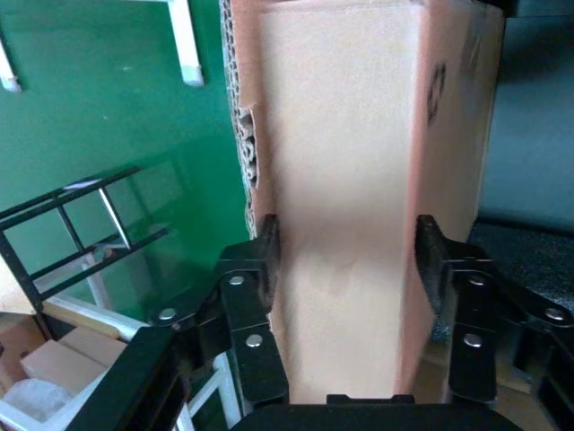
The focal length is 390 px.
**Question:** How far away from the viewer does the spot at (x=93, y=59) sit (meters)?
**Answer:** 1.43 m

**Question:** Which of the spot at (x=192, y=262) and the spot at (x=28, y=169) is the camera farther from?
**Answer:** the spot at (x=28, y=169)

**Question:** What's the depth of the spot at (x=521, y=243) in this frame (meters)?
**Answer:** 0.32 m

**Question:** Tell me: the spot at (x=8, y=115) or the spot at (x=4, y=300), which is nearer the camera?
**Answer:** the spot at (x=4, y=300)

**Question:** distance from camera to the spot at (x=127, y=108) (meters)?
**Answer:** 1.46 m

